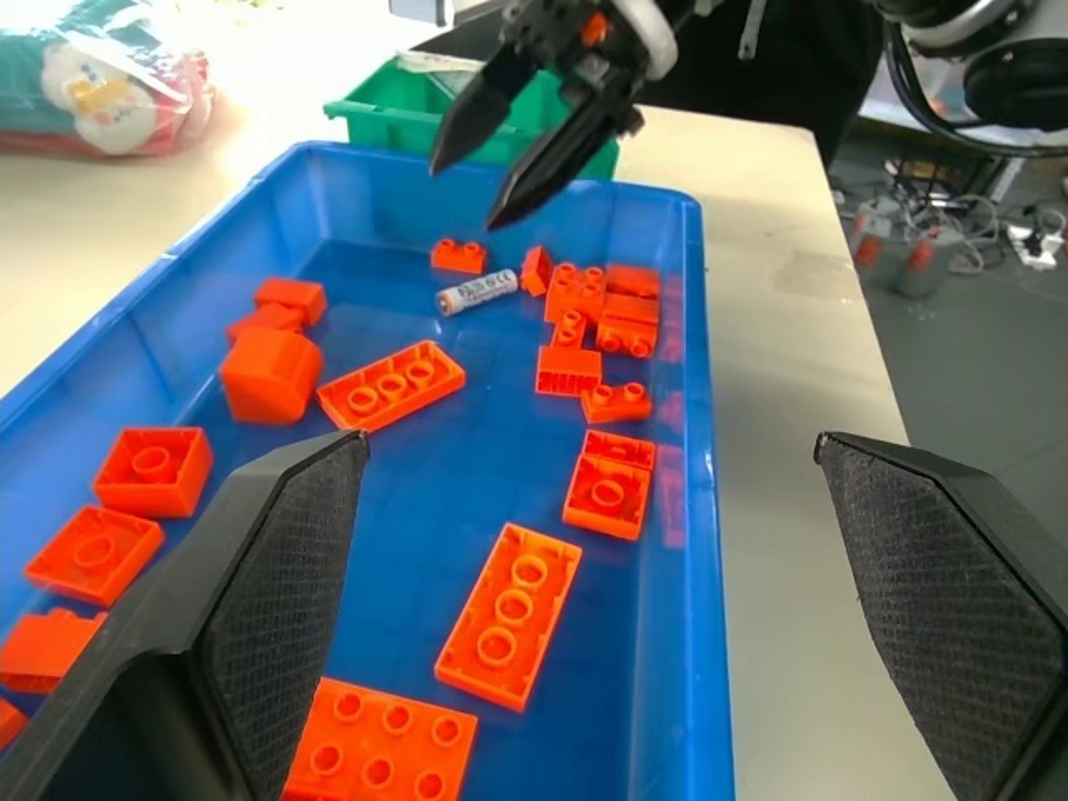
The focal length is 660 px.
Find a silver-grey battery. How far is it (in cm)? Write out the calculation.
Pixel: (458, 299)
Edge pixels: (437, 305), (516, 278)
Size in pixels = √((516 − 437)² + (305 − 278)²) = 83 px
Actual size ≈ 4.5 cm
Distance = focal length × actual size / size in pixels = 660 × 4.5 / 83 = 35.8 cm
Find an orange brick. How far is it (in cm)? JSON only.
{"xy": [491, 658], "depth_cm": 20.0}
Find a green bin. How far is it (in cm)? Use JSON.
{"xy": [421, 95], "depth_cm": 46.0}
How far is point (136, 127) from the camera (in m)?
0.433
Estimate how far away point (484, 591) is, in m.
0.216
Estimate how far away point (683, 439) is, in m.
0.220
